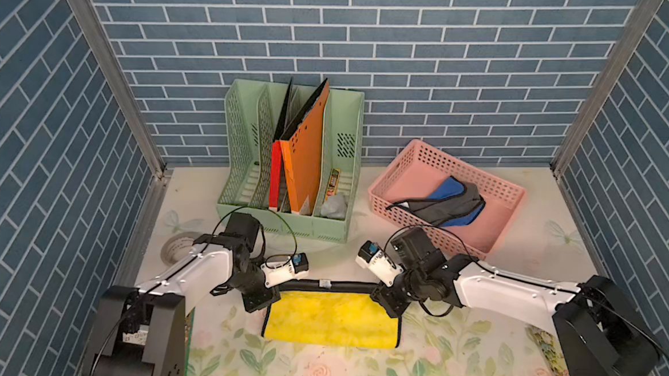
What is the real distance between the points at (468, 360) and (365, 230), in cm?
39.4
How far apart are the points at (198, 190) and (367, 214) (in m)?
0.47
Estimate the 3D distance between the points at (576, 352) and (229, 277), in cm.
49.1
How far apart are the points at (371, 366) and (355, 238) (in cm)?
32.3
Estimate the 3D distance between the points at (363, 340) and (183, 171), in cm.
72.2
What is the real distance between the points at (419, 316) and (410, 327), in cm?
3.4
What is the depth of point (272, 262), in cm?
83.3
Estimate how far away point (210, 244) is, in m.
0.67
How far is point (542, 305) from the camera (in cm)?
52.0
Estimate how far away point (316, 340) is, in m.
0.87
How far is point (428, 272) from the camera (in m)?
0.73
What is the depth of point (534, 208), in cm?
113.9
